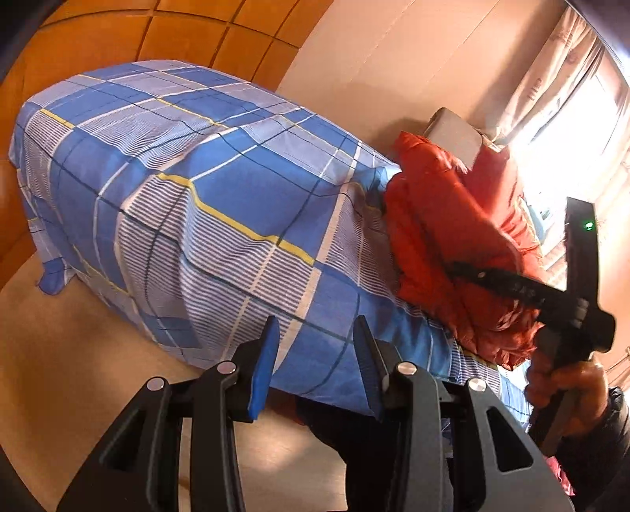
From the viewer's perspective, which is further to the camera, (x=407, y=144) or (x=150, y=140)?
(x=407, y=144)

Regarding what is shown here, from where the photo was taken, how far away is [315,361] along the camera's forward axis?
177 millimetres

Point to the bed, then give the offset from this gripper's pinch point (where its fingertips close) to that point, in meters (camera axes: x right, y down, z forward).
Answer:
(221,205), offset (-0.076, -0.082, 0.054)

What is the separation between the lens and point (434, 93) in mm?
1063

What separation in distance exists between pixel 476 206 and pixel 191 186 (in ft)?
0.816

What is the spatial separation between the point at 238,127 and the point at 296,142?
0.315 ft

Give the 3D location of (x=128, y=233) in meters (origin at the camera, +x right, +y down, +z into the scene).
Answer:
(-0.142, -0.023, 0.146)

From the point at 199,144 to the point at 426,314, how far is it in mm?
295

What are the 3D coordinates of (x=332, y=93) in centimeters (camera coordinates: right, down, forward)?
(11.3, -106.5, 125.9)

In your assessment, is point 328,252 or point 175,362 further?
point 175,362

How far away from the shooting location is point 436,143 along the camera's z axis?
3.306 feet

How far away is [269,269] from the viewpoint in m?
0.175

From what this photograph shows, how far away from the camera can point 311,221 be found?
0.732 feet

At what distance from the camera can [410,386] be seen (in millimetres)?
67

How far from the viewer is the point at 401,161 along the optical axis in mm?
254

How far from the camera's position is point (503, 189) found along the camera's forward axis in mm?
184

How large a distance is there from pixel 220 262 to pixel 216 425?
0.125 meters

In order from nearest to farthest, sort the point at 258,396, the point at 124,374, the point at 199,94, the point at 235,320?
the point at 258,396 → the point at 235,320 → the point at 199,94 → the point at 124,374
